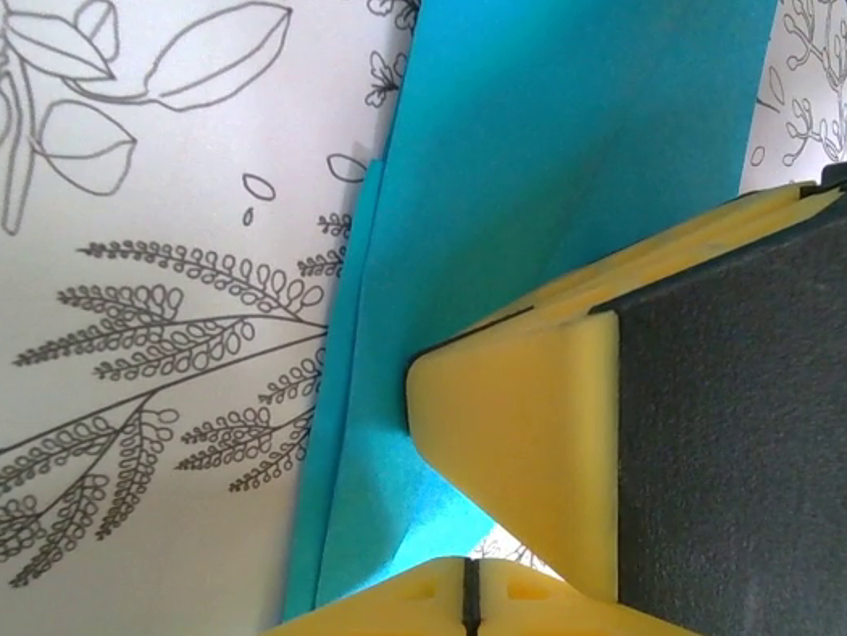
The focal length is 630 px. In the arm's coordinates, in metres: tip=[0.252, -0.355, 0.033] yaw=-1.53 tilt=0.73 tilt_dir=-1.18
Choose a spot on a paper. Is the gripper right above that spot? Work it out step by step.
Paper: pixel (568, 147)
Where the gripper would land: (409, 543)
Offset right in the picture ~ 0.035 m
Offset up in the picture ~ 0.066 m
Picture right, in the arm's axes = (cos(yaw), sin(yaw)) = (cos(-1.53), sin(-1.53)) = (0.041, -0.999)
Picture up, in the arm's axes = (-sin(yaw), cos(yaw)) = (0.999, 0.041)
Move = offset right * picture right + offset up * picture up = 0.035 * (0.041, -0.999) + 0.066 * (0.999, 0.041) = (0.067, -0.032) m
New position = tip + move = (0.252, -0.355) + (0.067, -0.032) = (0.319, -0.387) m
Distance to move = sqrt(0.067**2 + (-0.032)**2) = 0.074 m
Lined up (within 0.02 m)? 0.074 >= 0.02, so no
